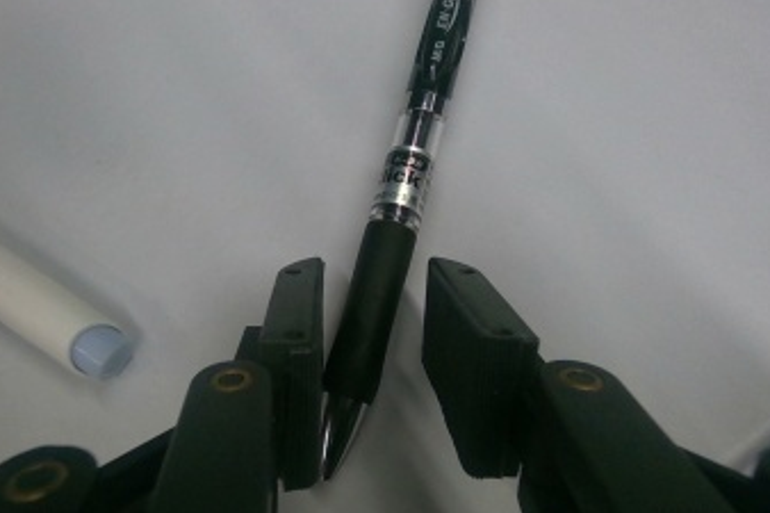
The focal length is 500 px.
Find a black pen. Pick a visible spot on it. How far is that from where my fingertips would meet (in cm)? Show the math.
Where the fingertips would meet: pixel (360, 295), depth ≈ 11.2 cm
Black pen: pixel (356, 361), depth ≈ 9.8 cm
Ahead = object depth - fingertip depth = 9.8 - 11.2 = -1.4 cm
Right of the fingertips ≈ -0.2 cm
Down from the fingertips ≈ 1.2 cm
Straight-line distance = sqrt(ahead^2 + right^2 + down^2) = sqrt((-1.4)^2 + (-0.2)^2 + 1.2^2) = 1.9 cm
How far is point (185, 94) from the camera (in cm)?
13.3
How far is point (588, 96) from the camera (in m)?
0.132
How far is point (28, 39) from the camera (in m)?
0.139
